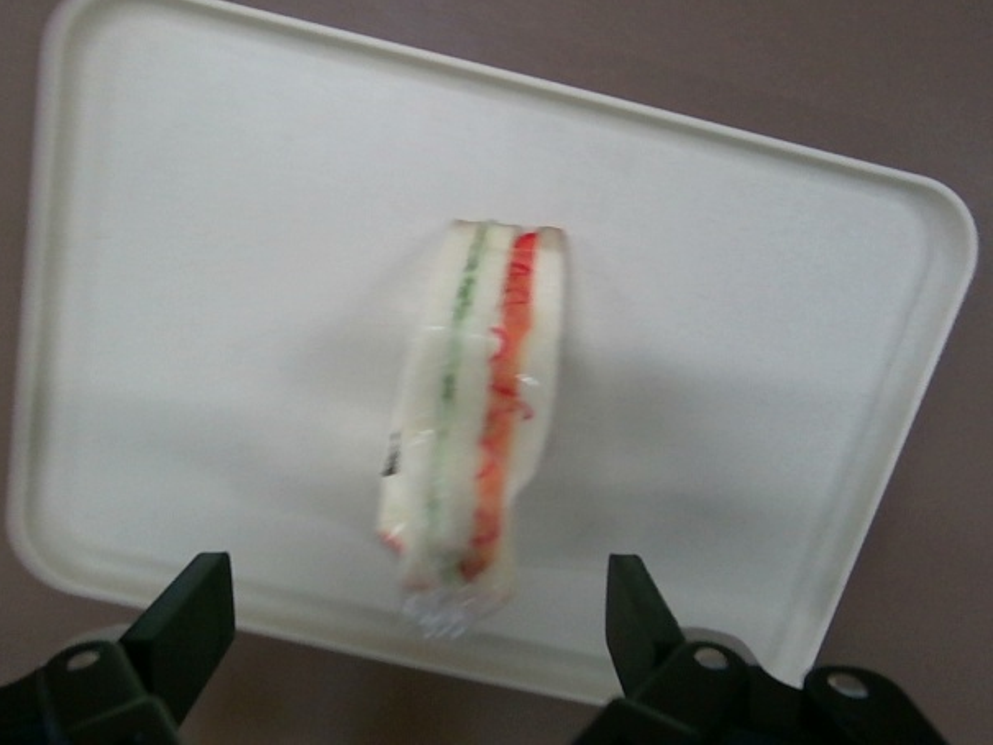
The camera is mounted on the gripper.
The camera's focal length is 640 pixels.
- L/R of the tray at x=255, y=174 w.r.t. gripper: left
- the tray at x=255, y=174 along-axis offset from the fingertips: 4.8 inches
